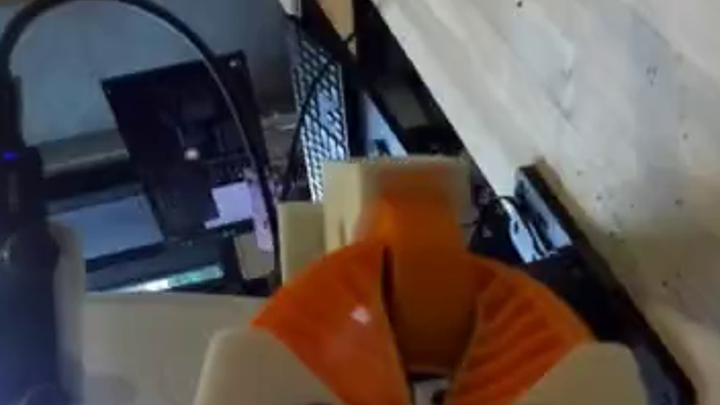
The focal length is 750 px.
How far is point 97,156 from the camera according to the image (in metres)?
3.512

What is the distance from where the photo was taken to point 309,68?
0.964 metres

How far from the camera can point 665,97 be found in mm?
338

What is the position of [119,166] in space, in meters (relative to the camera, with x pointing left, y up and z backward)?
(1.101, 0.161, -3.538)

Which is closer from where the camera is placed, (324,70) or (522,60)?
(522,60)

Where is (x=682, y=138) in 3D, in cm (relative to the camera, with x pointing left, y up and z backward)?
(-14.5, 2.9, -33.2)

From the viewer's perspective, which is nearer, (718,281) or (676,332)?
(718,281)

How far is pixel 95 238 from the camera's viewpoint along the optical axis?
3.405 m

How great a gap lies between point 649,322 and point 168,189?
75.87 inches

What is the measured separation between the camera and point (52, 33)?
3211 mm

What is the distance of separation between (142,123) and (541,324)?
6.561 ft

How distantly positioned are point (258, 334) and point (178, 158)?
2.052 metres

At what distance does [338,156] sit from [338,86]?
11.3 centimetres

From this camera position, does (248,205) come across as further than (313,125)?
Yes

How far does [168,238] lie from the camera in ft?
7.504

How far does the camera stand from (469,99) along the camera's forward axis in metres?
0.602

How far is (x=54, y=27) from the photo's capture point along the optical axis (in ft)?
10.510
